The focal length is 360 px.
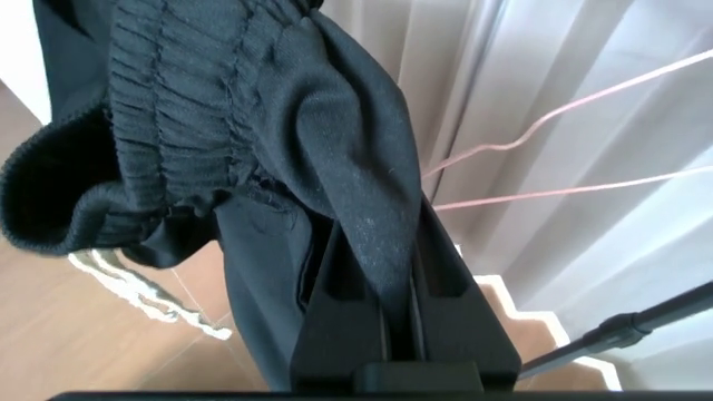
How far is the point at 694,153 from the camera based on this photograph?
58.9 cm

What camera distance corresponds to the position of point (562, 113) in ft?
2.33

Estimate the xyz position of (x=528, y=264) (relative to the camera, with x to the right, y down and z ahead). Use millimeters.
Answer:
(535, 189, 1094)

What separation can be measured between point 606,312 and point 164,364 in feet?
4.26

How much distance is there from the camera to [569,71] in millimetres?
652

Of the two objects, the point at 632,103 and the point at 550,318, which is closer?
the point at 632,103

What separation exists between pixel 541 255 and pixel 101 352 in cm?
136.7

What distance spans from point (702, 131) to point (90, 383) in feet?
5.16

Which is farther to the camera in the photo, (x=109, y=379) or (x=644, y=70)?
(x=109, y=379)

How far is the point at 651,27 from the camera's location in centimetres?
53.0

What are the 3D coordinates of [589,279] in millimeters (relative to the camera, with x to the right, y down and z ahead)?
(622, 201, 937)

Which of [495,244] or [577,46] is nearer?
[577,46]

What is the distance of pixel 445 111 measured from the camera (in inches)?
36.61

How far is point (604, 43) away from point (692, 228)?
392 mm

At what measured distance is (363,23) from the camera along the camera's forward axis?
0.92 m

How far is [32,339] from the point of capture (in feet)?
3.68

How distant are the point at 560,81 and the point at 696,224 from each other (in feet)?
1.19

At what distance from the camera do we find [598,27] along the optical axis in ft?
1.89

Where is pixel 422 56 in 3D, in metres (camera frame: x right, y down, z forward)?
(0.167, -0.355, 0.866)

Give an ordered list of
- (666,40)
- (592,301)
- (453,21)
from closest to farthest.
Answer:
1. (666,40)
2. (453,21)
3. (592,301)

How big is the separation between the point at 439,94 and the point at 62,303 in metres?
1.37

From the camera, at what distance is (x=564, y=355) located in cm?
53.6

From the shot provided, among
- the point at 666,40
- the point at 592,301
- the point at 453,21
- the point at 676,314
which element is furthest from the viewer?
the point at 592,301
